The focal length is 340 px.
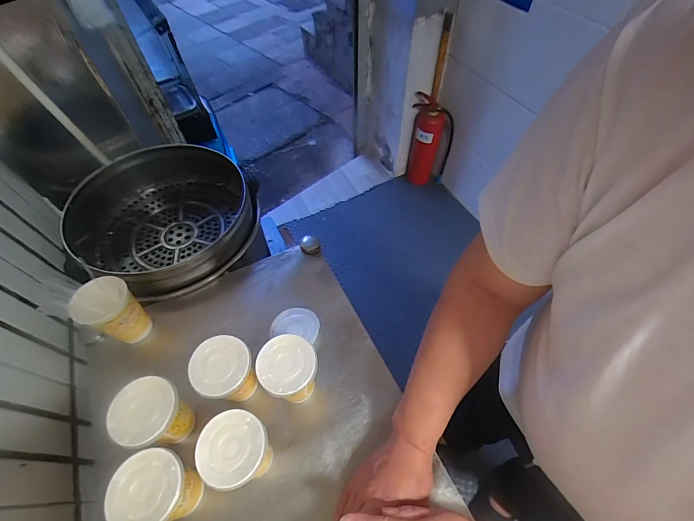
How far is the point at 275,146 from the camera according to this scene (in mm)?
1913

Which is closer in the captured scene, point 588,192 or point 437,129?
point 588,192

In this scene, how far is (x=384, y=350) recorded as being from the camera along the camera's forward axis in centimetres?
135.7

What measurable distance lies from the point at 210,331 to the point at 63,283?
31.9cm

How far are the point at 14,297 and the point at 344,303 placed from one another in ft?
1.674

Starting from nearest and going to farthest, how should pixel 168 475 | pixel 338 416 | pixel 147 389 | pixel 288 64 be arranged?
pixel 168 475, pixel 147 389, pixel 338 416, pixel 288 64

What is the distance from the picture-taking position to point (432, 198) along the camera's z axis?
1815mm

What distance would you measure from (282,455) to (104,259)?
0.529m

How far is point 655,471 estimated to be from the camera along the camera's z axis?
0.750ft

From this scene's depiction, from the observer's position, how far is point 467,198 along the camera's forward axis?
1825mm

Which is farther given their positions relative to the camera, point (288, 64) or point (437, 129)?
point (288, 64)

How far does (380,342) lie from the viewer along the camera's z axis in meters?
1.387

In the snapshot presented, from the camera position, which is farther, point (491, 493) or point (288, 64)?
point (288, 64)

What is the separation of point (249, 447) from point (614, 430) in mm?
346

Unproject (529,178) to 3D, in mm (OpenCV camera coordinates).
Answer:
(144, -64, 264)

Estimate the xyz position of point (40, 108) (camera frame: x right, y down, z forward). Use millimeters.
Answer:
(-540, -268, 593)

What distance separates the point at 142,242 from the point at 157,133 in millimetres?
576

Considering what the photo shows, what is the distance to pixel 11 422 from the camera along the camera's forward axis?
42.4cm

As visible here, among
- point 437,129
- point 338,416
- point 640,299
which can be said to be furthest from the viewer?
point 437,129

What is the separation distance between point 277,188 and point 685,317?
1.919 m

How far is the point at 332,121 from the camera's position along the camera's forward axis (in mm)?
2079

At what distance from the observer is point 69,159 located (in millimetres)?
675

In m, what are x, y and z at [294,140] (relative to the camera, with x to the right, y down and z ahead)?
(-0.310, -0.714, 2.000)
